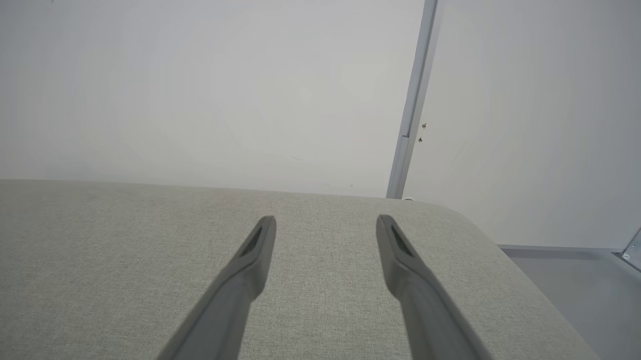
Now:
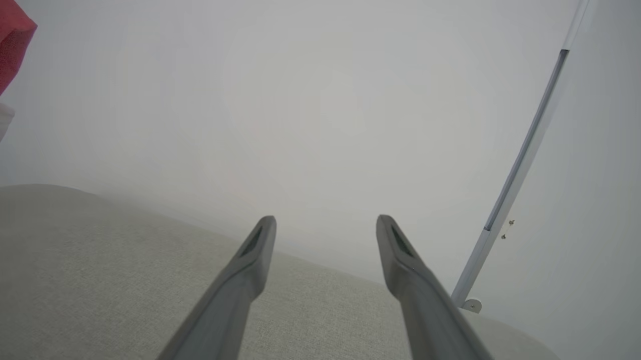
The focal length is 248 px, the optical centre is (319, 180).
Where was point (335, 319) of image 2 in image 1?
[282, 216]
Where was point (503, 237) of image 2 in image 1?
[419, 140]
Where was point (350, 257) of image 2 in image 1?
[301, 185]
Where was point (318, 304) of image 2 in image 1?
[268, 210]
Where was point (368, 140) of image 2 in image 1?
[291, 76]
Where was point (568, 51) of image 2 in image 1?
out of view
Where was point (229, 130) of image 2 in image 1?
[157, 91]
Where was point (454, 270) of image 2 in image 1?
[386, 175]
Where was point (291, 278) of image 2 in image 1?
[244, 200]
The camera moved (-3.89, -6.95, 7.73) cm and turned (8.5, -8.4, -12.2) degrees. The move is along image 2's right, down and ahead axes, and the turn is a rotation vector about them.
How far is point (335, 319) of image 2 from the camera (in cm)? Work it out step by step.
In image 1: (282, 216)
Lens distortion: small
Corrected for the turn = (282, 216) rotated by (-8.5, 8.4, 12.2) degrees = (307, 249)
Shift in y = 249 - 319 = -70 px
Pixels from centre = 249 - 180 = 69 px
Depth = (focal length * move down - pixels from centre * move ahead) / shift = (248 * (-6.95) - 69 * 7.73) / (-70) = (-1723.6 - 533.37) / (-70) = -2256.97 / (-70) = 32.2 cm
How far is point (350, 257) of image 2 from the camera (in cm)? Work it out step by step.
In image 1: (301, 185)
Lens distortion: small
Corrected for the turn = (301, 185) rotated by (-8.5, 8.4, 12.2) degrees = (333, 222)
Shift in y = 222 - 257 = -35 px
Pixels from centre = 222 - 180 = 42 px
Depth = (focal length * move down - pixels from centre * move ahead) / shift = (248 * (-6.95) - 42 * 7.73) / (-35) = (-1723.6 - 324.66) / (-35) = -2048.26 / (-35) = 58.5 cm
